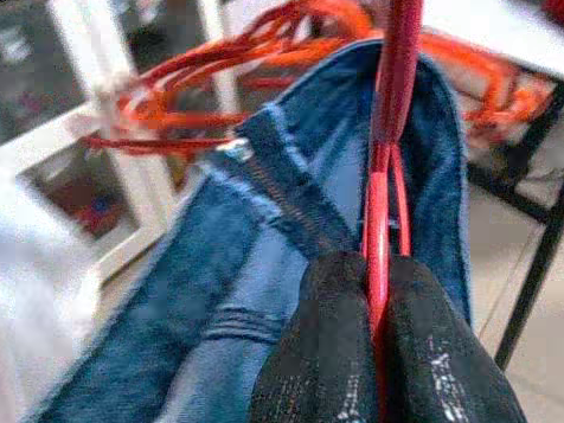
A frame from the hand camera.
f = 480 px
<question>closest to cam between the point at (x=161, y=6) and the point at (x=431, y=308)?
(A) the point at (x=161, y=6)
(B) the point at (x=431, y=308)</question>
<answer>(B) the point at (x=431, y=308)</answer>
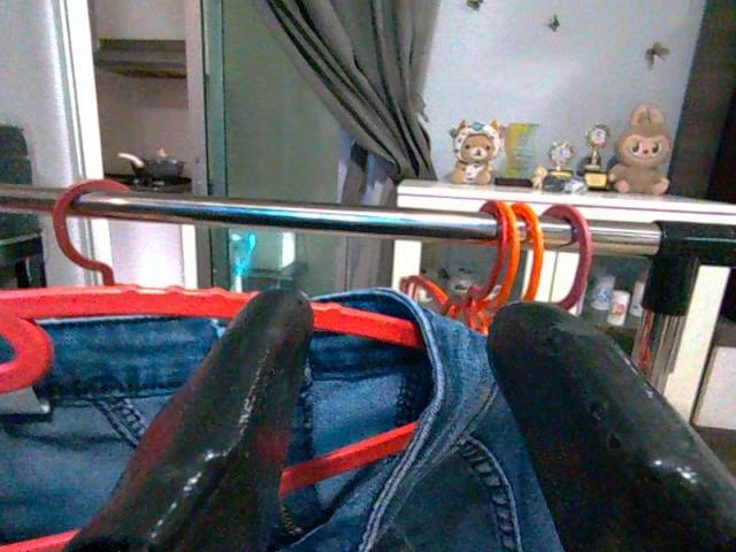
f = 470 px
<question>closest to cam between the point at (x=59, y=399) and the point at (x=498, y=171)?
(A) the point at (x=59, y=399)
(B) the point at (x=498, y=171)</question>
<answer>(A) the point at (x=59, y=399)</answer>
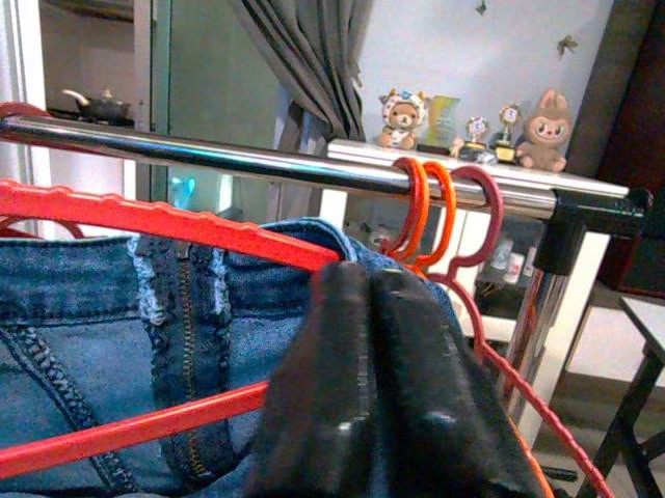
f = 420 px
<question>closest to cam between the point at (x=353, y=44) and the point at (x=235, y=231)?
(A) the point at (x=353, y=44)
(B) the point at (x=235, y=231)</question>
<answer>(B) the point at (x=235, y=231)</answer>
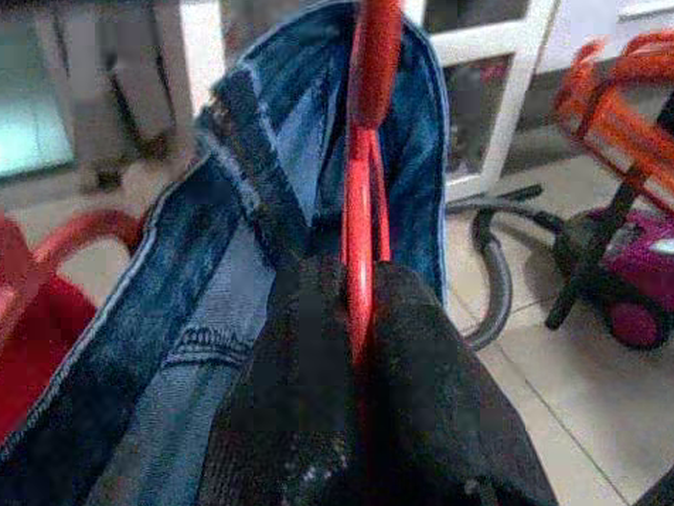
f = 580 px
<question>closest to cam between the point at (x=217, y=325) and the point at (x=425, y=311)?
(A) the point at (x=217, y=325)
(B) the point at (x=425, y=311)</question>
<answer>(B) the point at (x=425, y=311)</answer>
